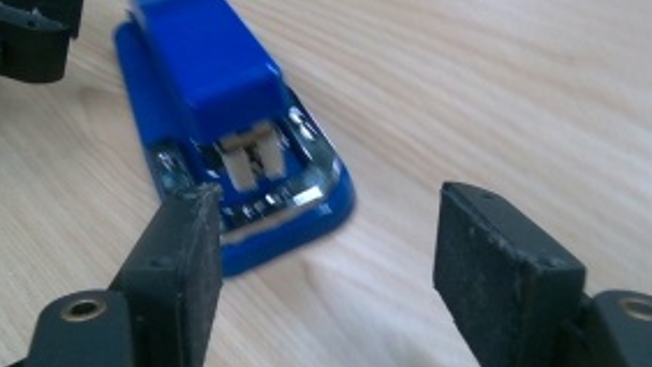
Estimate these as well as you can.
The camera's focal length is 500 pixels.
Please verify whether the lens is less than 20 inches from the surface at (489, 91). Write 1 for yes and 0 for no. 1
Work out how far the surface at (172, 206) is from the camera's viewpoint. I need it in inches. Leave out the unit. 3
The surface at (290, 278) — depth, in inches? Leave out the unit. 6
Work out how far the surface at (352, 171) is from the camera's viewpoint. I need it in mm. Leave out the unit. 170
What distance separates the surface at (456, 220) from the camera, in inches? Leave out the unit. 4
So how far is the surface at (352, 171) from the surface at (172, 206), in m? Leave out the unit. 0.09
